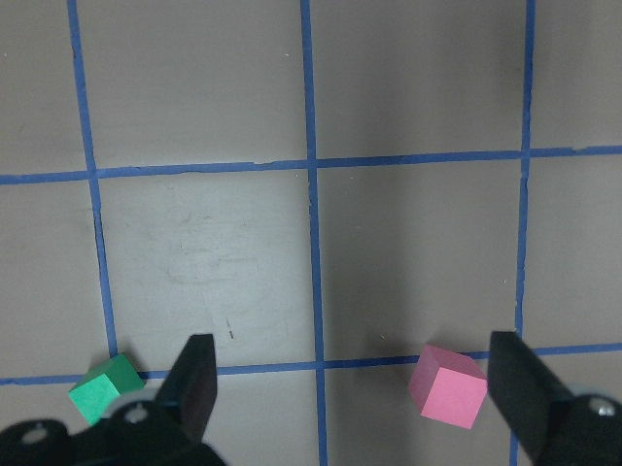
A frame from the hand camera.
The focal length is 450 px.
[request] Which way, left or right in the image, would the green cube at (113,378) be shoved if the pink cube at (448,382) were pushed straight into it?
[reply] left
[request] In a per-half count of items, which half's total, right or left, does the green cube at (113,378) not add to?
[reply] right
